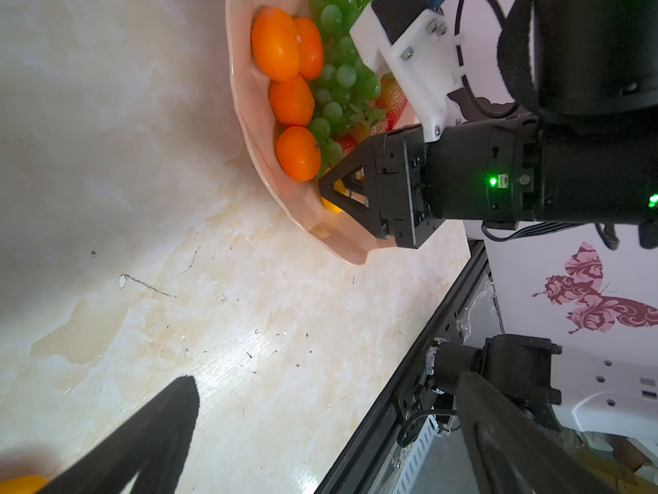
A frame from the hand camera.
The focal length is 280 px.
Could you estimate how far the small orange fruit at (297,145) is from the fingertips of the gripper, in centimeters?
17.7 centimetres.
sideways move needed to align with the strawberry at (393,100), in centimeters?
Right: 7.1 centimetres.
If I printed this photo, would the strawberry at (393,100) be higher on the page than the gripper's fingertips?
Yes.
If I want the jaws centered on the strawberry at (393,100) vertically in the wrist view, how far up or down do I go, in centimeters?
Up: 7.7 centimetres.
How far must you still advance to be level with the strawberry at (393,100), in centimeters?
24.5 centimetres.
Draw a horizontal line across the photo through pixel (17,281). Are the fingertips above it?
No.
